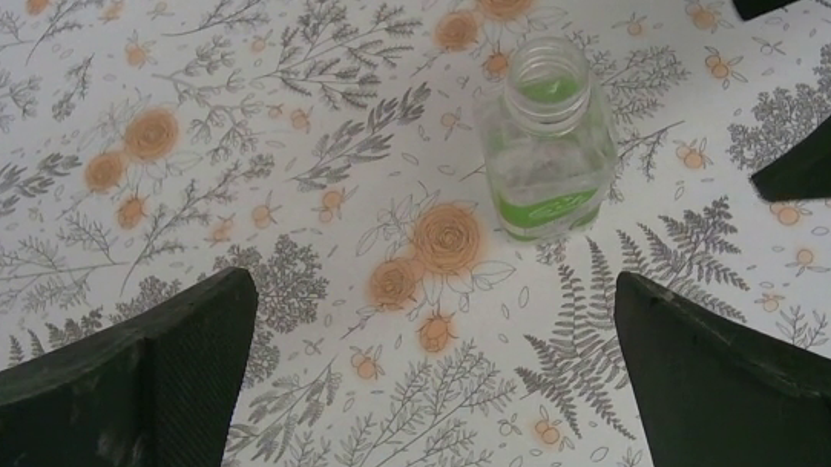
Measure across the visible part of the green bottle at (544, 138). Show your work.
Actual size ~ 5.6 cm
Endpoints: (483, 151), (611, 124)
Size in pixels = sqrt((611 - 483)**2 + (151 - 124)**2) = 131 px
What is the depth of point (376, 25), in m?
0.412
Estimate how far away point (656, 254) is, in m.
0.344
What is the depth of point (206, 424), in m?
0.116
